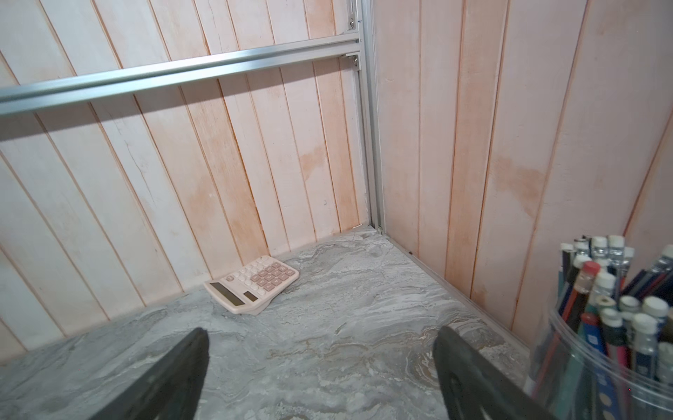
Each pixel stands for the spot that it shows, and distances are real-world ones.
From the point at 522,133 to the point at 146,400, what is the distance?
13.49 inches

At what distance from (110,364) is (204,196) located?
29.8 cm

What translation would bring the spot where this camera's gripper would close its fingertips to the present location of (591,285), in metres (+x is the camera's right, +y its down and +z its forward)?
(0.150, -0.010, 0.039)

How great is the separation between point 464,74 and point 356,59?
229 millimetres

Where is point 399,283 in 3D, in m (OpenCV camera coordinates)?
(0.131, 0.127, 0.428)

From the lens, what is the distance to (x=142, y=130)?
16.05 inches

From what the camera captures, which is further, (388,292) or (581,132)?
(388,292)

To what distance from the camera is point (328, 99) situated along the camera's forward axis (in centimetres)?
47.9

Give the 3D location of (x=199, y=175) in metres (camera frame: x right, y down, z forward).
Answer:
(-0.244, -0.060, 0.453)

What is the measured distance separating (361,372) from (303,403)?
7.9 centimetres

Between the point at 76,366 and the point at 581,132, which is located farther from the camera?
the point at 76,366

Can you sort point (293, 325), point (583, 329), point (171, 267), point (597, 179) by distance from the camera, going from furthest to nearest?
point (171, 267)
point (293, 325)
point (597, 179)
point (583, 329)

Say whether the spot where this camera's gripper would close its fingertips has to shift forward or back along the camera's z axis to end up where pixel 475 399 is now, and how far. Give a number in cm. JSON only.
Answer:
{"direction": "back", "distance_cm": 2.4}

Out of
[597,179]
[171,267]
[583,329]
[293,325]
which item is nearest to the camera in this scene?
[583,329]

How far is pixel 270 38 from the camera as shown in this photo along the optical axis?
414 mm

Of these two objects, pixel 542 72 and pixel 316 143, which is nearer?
pixel 542 72

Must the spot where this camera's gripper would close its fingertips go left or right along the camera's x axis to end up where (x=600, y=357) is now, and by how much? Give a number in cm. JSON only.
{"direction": "right", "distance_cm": 15.8}

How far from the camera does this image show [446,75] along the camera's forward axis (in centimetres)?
31.4

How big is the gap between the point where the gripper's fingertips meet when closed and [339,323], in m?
0.31

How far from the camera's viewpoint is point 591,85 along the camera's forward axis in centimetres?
19.8

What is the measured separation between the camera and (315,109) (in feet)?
1.57

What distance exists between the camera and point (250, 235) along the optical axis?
511mm

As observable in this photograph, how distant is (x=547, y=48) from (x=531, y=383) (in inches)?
10.67

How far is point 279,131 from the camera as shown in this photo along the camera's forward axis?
0.47 metres

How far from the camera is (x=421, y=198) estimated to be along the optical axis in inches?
16.97

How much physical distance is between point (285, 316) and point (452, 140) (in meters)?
0.37

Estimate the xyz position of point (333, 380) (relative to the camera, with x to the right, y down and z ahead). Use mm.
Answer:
(8, 206, 301)
